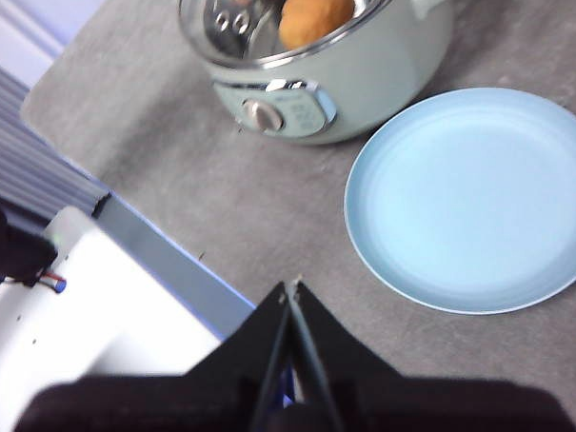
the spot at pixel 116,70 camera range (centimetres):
67.3
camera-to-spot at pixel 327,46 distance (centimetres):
32.2
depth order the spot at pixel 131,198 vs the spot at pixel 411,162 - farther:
spot at pixel 131,198
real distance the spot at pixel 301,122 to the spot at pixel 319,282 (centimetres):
14.6
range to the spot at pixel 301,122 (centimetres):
38.4
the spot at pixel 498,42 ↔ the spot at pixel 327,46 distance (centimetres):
20.4
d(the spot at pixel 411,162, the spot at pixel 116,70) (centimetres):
50.4
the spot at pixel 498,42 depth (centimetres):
41.8
